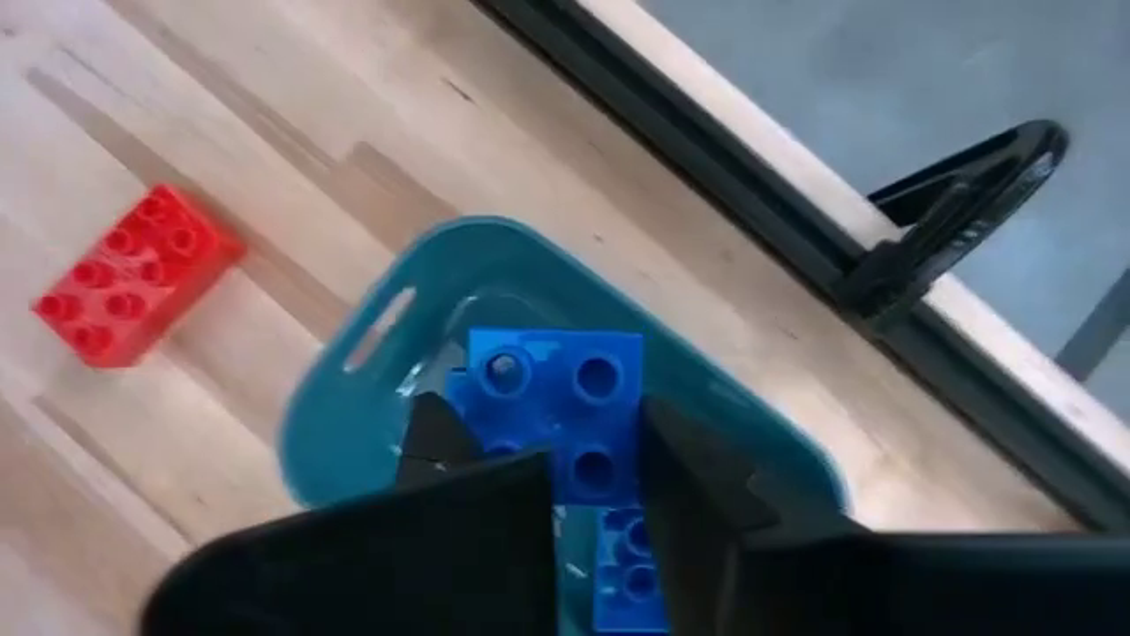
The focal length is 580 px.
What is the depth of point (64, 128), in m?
0.224
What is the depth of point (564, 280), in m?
0.183
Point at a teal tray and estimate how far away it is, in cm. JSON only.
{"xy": [481, 276], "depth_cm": 20.7}
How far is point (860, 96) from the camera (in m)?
1.103
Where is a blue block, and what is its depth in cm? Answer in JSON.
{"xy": [548, 389], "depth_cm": 10.0}
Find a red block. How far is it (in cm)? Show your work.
Position in the image: (159, 258)
Opposite edges: (71, 347), (203, 214)
Size in pixels = sqrt((203 - 71)**2 + (347 - 214)**2) = 187 px
Physical size ~ 6.4 cm
Distance from the camera = focal length * physical size / size in pixels = 580 * 6.4 / 187 = 19.9 cm
